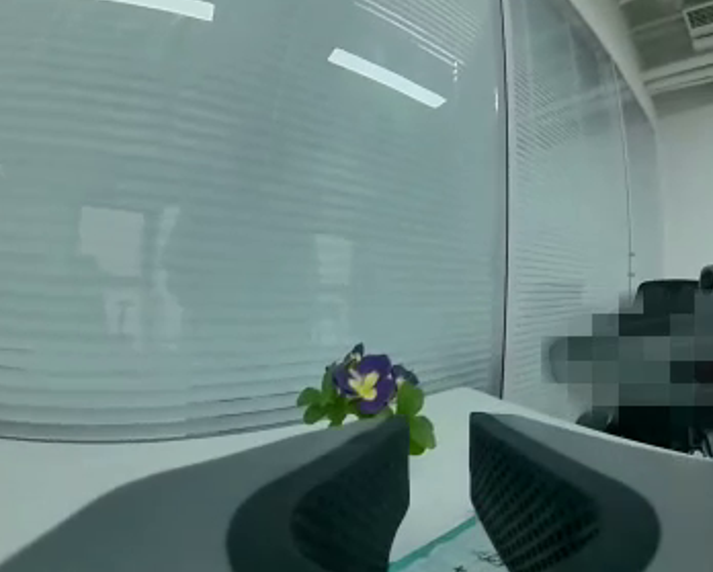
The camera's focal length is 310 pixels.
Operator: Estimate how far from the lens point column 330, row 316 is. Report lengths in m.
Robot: 0.503 metres
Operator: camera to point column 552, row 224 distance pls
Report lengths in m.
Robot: 0.765 metres
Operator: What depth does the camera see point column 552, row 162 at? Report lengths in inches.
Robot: 30.0 inches
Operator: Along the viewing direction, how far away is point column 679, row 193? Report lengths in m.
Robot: 1.502 metres
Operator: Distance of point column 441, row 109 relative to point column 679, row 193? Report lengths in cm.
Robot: 251.6 centimetres
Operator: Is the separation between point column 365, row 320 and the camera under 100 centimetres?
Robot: Yes
